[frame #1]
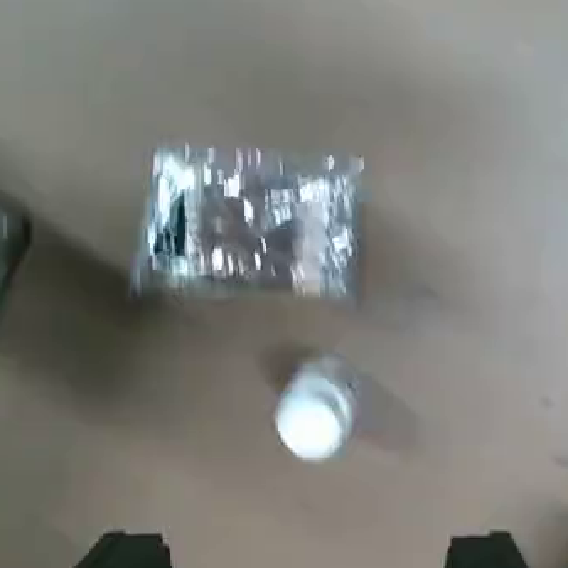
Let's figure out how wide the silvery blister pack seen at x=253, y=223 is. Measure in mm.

73 millimeters.

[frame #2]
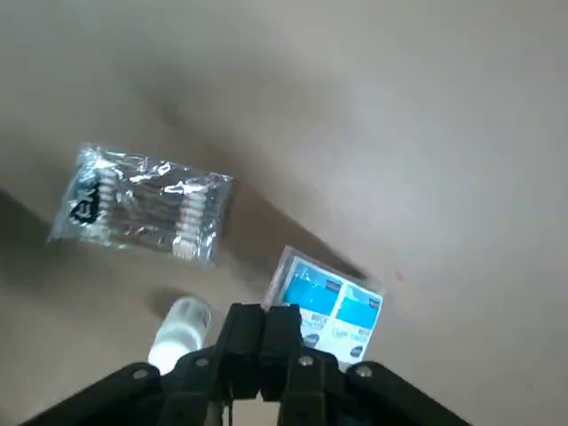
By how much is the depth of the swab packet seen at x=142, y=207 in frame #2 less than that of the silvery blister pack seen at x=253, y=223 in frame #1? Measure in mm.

92 millimeters.

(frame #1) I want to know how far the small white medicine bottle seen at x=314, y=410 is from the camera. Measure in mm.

304 millimeters.

